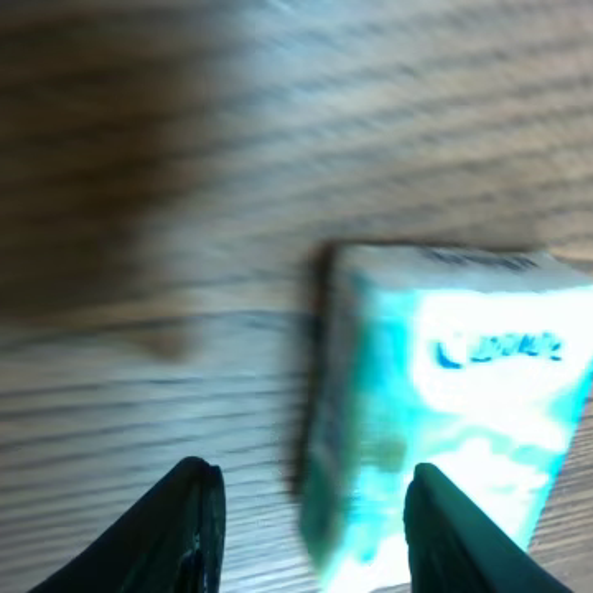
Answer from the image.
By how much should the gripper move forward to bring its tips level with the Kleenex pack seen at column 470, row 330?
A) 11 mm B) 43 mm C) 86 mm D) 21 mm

A)

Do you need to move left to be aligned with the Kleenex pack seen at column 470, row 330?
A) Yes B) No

B)

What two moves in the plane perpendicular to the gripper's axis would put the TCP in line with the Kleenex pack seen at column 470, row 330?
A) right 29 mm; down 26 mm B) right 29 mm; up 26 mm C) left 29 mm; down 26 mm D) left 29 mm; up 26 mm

B)

